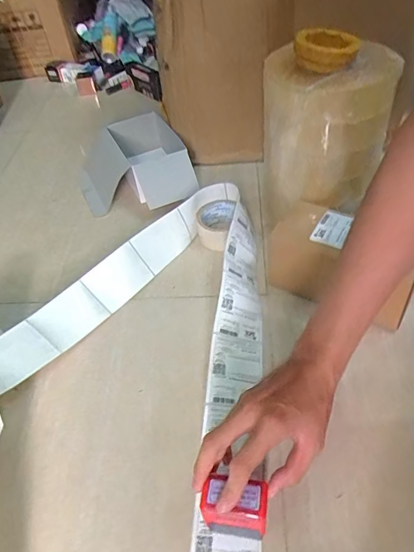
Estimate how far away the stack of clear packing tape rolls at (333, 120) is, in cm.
63.6
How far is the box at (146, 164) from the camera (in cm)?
91.4
